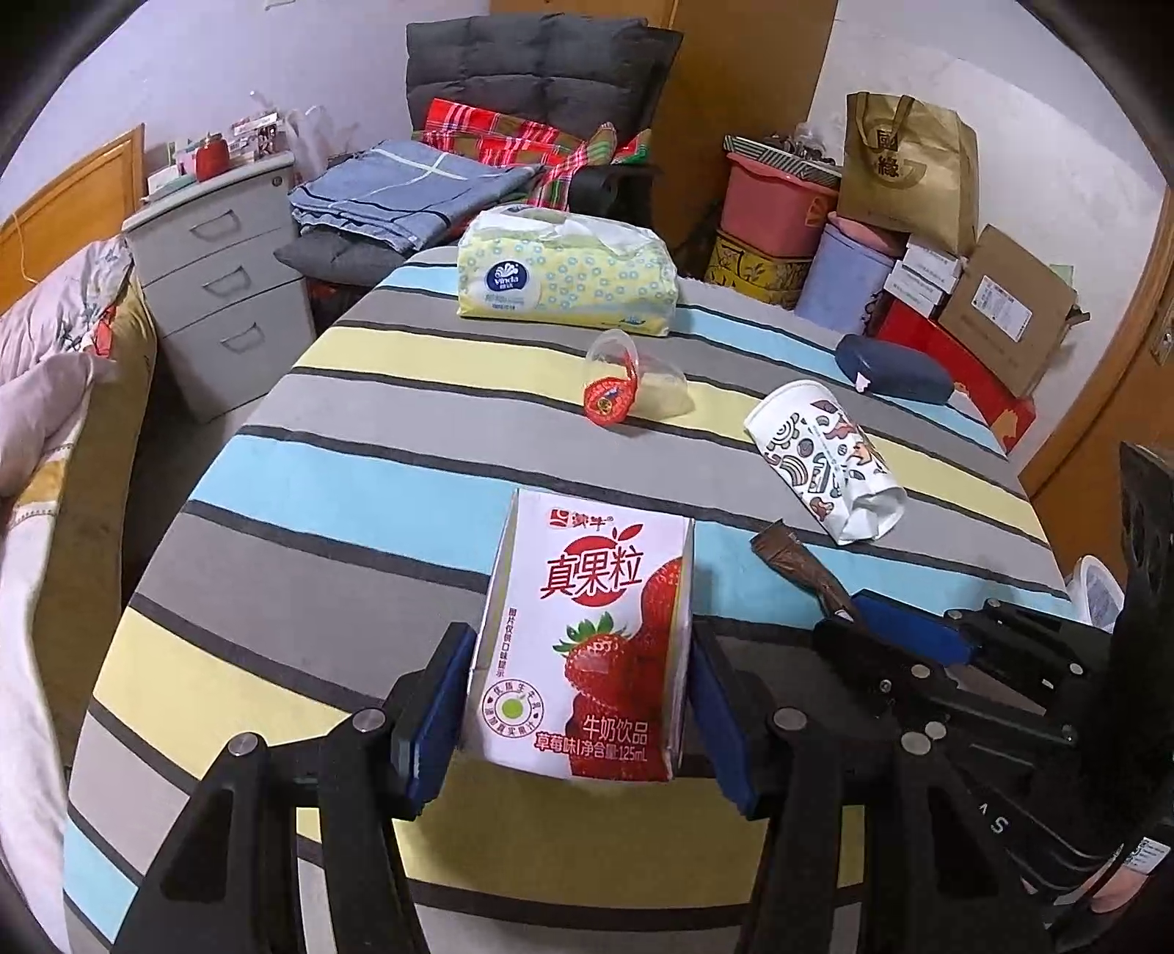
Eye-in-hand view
| the strawberry carton est. width | 1.9 inches |
| the strawberry carton depth | 3.7 inches |
